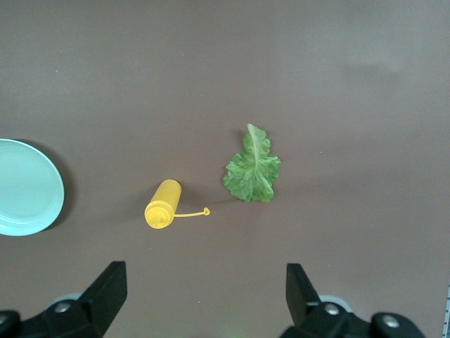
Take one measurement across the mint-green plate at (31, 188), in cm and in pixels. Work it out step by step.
Physical span ≈ 18.1 cm
Edge pixels: (31, 146), (31, 233)
Apparent span = 233 − 146 = 87 px
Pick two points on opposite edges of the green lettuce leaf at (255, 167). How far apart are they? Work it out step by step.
Physical span ≈ 13.7 cm
Edge pixels: (240, 199), (269, 141)
Apparent span = √((269 − 240)² + (199 − 141)²) = 65 px
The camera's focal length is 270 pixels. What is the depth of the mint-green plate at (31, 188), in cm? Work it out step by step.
Distance from the camera = focal length × physical span / apparent span = 270 × 18.1 / 87 = 56.2 cm
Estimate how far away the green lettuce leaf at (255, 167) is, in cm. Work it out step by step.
Distance from the camera = focal length × physical span / apparent span = 270 × 13.7 / 65 = 56.9 cm
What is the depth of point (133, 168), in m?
0.56
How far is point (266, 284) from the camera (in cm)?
65.5
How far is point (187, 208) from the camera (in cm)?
59.1
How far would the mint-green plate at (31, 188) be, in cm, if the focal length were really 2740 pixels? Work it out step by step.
Distance from the camera = focal length × physical span / apparent span = 2740 × 18.1 / 87 = 570.0 cm
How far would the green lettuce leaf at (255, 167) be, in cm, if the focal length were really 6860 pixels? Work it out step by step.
Distance from the camera = focal length × physical span / apparent span = 6860 × 13.7 / 65 = 1445.9 cm
